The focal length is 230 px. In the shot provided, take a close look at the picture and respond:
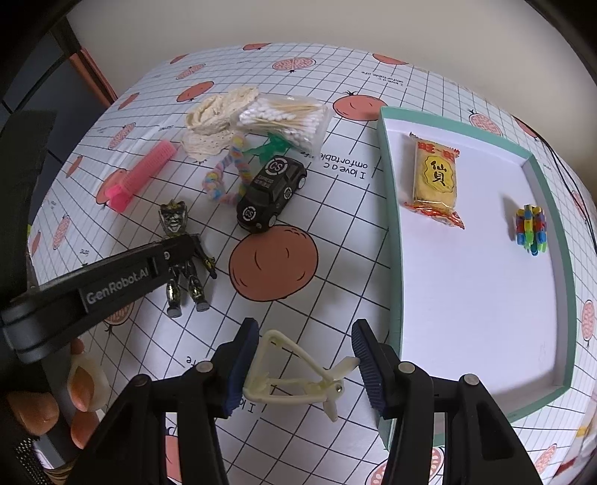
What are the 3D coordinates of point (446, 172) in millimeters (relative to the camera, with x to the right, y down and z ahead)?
(135, -81, 168)

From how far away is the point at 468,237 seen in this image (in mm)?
165

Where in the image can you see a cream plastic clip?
(295, 377)

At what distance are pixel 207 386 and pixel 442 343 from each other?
0.17 metres

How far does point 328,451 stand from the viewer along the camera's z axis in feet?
0.43

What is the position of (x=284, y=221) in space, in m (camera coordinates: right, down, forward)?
(-0.013, -0.033, 0.193)

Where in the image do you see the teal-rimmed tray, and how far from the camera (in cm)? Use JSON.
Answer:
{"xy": [390, 209], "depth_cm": 17.6}

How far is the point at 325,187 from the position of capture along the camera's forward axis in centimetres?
19.9

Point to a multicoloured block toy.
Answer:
(530, 231)

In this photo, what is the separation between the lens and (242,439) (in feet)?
0.46

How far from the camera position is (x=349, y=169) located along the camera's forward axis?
0.20 meters

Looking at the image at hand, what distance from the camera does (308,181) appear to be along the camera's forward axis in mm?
203

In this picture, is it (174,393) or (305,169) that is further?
(305,169)

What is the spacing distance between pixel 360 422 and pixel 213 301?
15.3 centimetres

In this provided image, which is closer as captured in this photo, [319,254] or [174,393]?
[174,393]

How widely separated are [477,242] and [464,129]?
5.96 inches

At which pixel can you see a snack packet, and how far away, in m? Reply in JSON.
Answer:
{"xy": [434, 179], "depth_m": 0.169}

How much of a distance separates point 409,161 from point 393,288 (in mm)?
131

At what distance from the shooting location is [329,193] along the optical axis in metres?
0.20

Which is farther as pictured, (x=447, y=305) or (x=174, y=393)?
(x=447, y=305)

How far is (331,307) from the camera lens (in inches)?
6.51
